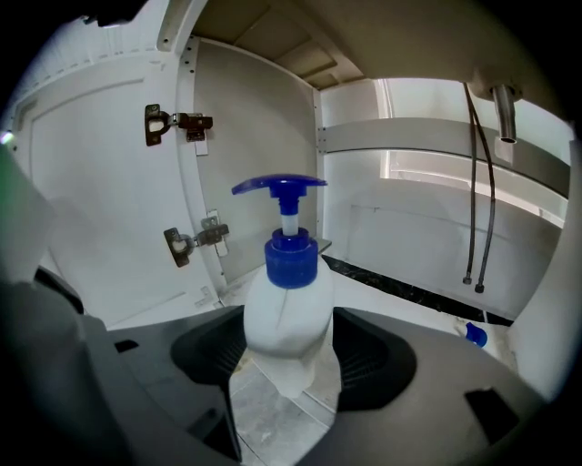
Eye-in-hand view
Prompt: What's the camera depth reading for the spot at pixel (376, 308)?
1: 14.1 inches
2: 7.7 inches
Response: 2

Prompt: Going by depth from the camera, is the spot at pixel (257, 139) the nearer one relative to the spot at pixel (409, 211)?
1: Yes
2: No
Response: 1

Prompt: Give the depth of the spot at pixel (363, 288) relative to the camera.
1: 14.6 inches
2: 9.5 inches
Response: 2

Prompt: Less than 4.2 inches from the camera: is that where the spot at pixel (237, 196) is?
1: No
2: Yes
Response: 1

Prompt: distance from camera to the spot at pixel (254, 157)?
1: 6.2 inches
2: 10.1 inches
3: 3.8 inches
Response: 2

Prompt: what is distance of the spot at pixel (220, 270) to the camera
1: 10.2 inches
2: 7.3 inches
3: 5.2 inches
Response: 1

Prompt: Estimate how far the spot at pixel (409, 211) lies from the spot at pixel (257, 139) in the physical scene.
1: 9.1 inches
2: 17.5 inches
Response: 2

